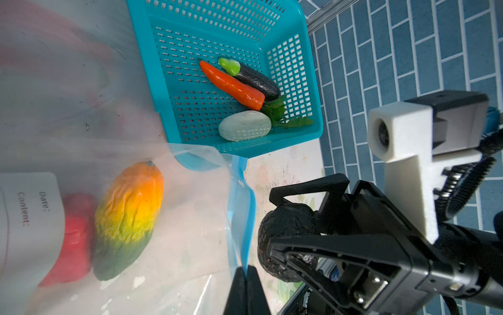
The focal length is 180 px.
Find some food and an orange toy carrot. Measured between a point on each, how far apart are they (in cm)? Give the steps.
Food: at (130, 205), depth ≈ 16.5 cm
Orange toy carrot: at (247, 95), depth ≈ 32.4 cm
Difference across the image ≈ 19.5 cm
Depth difference = 32.4 - 16.5 = 15.9 cm
Straight-line distance = √(difference across the image² + depth difference²) = √(19.5² + 15.9²) = 25.2 cm
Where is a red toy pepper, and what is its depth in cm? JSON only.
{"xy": [70, 269], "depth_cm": 15.9}
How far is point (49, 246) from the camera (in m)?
0.14
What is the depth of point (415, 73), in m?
0.48
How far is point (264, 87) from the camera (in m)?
0.36
